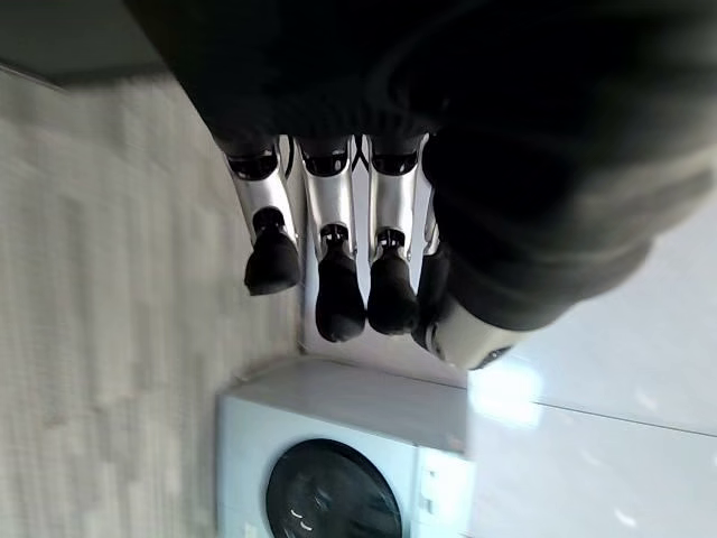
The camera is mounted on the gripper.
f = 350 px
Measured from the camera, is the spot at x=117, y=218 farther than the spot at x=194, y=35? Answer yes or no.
yes

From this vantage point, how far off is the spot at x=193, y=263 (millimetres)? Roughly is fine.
996 mm

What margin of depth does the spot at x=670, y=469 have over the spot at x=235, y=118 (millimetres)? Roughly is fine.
926 mm

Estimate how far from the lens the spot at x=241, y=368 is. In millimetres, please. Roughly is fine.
1209 mm

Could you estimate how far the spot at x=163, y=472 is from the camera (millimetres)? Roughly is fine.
951 mm

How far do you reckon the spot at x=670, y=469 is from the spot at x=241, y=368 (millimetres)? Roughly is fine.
1345 mm

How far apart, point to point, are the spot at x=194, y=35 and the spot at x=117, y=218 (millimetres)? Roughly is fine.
900 mm

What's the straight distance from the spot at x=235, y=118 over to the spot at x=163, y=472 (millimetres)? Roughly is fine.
1144 mm

